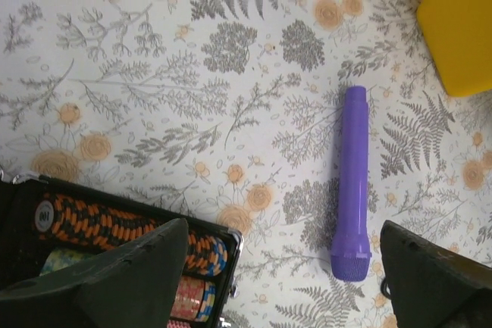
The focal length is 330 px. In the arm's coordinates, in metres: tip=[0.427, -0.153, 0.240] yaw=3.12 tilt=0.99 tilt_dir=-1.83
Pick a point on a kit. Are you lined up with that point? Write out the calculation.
Kit: pixel (44, 223)
Going straight down, the gripper lands at: (215, 217)
Offset right in the image ~ -0.151 m
Offset up in the image ~ -0.004 m
Image right, in the arm's axes = (cos(yaw), sin(yaw)) = (cos(3.12), sin(3.12)) = (-1.000, 0.022)
Image up, in the arm's axes = (-sin(yaw), cos(yaw)) = (-0.022, -1.000)
Move = offset right * image right + offset up * image up = -0.151 * (-1.000, 0.022) + (-0.004) * (-0.022, -1.000) = (0.151, 0.001) m
Target = tip + move = (0.427, -0.153) + (0.151, 0.001) = (0.578, -0.152) m
Distance to move = sqrt(0.151**2 + 0.001**2) = 0.151 m
Lined up (within 0.02 m)? 0.151 >= 0.02, so no
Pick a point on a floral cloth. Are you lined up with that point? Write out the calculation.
Floral cloth: pixel (160, 100)
Going straight down, the gripper lands at: (215, 217)
Offset right in the image ~ -0.062 m
Offset up in the image ~ 0.124 m
Image right, in the arm's axes = (cos(yaw), sin(yaw)) = (cos(3.12), sin(3.12)) = (-1.000, 0.022)
Image up, in the arm's axes = (-sin(yaw), cos(yaw)) = (-0.022, -1.000)
Move = offset right * image right + offset up * image up = -0.062 * (-1.000, 0.022) + 0.124 * (-0.022, -1.000) = (0.059, -0.125) m
Target = tip + move = (0.427, -0.153) + (0.059, -0.125) = (0.486, -0.278) m
Distance to move = sqrt(0.059**2 + (-0.125)**2) = 0.138 m
Lined up (within 0.02 m)? 0.138 >= 0.02, so no
